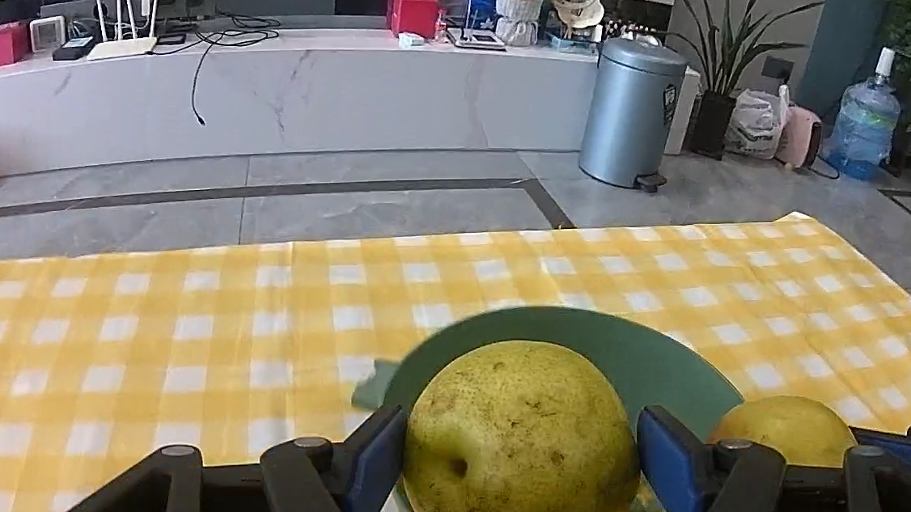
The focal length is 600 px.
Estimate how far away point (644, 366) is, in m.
0.36
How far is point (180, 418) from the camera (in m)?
0.33
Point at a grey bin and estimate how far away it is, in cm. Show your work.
Pixel: (631, 113)
Opposite edges: (590, 103), (673, 119)
Size in pixels = √((673 − 590)² + (119 − 103)²) = 85 px
Real size ≈ 24.3 cm
Distance from the camera = focal length × real size ÷ size in pixels = 600 × 24.3 ÷ 85 = 171.5 cm
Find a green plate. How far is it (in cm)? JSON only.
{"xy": [655, 364], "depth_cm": 35.3}
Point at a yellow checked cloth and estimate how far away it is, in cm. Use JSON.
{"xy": [121, 348], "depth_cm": 36.0}
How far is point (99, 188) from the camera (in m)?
1.28
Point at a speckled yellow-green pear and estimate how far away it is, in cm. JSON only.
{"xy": [518, 453], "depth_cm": 11.9}
